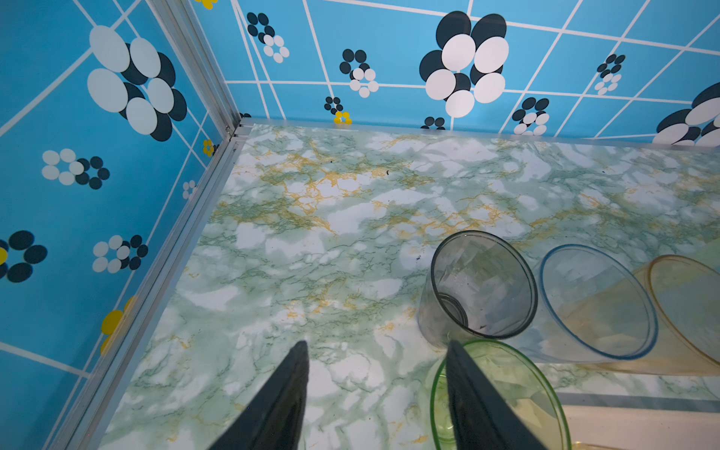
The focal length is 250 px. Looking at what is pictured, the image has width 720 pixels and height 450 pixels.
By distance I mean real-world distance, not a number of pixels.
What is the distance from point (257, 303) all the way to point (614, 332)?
1.239ft

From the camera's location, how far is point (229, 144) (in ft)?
1.635

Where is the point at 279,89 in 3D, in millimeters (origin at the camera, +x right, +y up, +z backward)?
(-184, 226, -499)

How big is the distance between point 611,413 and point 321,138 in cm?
54.1

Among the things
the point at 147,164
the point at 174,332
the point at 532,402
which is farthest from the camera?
the point at 147,164

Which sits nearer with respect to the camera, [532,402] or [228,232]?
[532,402]

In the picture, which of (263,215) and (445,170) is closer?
(263,215)

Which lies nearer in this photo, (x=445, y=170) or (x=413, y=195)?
(x=413, y=195)

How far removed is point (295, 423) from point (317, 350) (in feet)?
0.813

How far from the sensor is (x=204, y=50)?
43.7 centimetres

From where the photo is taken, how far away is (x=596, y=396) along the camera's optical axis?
284mm

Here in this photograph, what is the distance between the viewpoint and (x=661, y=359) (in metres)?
0.204

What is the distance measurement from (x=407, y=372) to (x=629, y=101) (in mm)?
623

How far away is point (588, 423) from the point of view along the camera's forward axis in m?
0.267

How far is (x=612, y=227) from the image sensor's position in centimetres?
40.3

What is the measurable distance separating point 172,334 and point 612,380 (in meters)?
0.526

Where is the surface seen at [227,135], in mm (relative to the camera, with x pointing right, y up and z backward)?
(-308, 152, -535)

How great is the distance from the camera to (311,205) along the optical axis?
0.414 meters

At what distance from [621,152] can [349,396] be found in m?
0.639

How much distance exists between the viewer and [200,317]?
0.320 metres

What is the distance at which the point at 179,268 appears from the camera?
0.358 metres

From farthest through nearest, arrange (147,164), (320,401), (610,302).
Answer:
(147,164) > (320,401) > (610,302)

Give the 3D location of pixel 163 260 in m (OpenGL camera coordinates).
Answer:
(-0.322, -0.071, -0.388)
